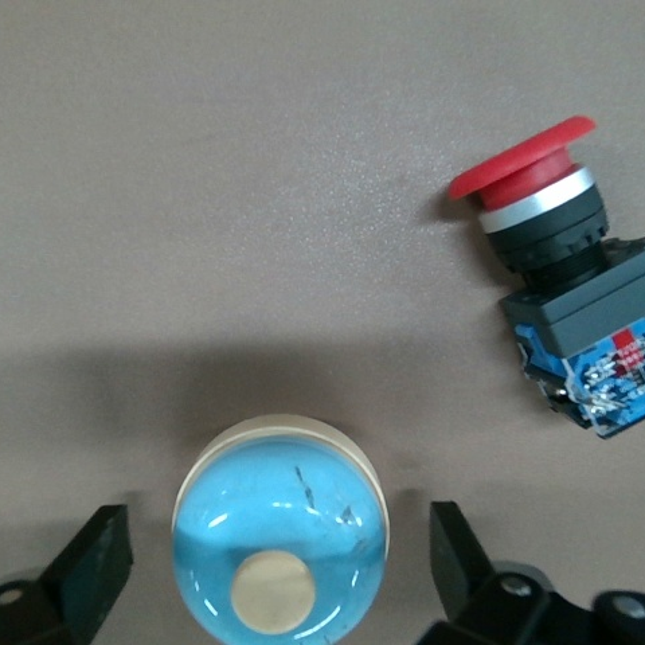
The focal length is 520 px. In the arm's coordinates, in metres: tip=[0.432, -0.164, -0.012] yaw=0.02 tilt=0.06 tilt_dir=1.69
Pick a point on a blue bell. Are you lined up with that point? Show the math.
Blue bell: at (282, 528)
Going straight down, the gripper lands at: (278, 514)
Error right in the picture ≈ 0.003 m
Error up in the picture ≈ 0.013 m (measured in the arm's xy plane; from this camera angle, the point appears below the landing spot)
Picture right, in the arm's axes = (cos(yaw), sin(yaw)) = (cos(0.02), sin(0.02)) = (1.000, 0.020)
Picture up, in the arm's axes = (-sin(yaw), cos(yaw)) = (-0.020, 1.000)
Move = error right · picture right + error up · picture up = 0.003 · (1.000, 0.020) + 0.013 · (-0.020, 1.000) = (0.003, 0.013) m
Goal = tip + move = (0.432, -0.164) + (0.003, 0.013) = (0.435, -0.151) m
Distance to move = √(0.003² + 0.013²) = 0.013 m
Lined up (within 0.02 m)? 0.013 < 0.02, so yes
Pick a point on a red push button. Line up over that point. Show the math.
Red push button: at (579, 315)
Going straight down, the gripper lands at: (278, 514)
Error right in the picture ≈ 0.077 m
Error up in the picture ≈ 0.063 m
Picture right, in the arm's axes = (cos(yaw), sin(yaw)) = (cos(0.02), sin(0.02)) = (1.000, 0.020)
Picture up, in the arm's axes = (-sin(yaw), cos(yaw)) = (-0.020, 1.000)
Move = error right · picture right + error up · picture up = 0.077 · (1.000, 0.020) + 0.063 · (-0.020, 1.000) = (0.076, 0.065) m
Goal = tip + move = (0.432, -0.164) + (0.076, 0.065) = (0.508, -0.099) m
Distance to move = √(0.076² + 0.065²) = 0.100 m
Lined up before moving (within 0.02 m)? 0.100 ≥ 0.02, so no
